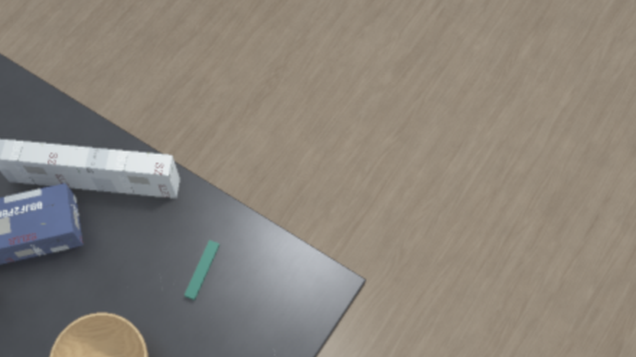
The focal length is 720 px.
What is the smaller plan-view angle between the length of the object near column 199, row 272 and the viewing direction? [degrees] about 16°
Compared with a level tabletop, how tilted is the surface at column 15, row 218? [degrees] about 0°
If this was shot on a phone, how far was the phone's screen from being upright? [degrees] about 64°
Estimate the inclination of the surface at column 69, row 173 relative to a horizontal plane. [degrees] about 90°
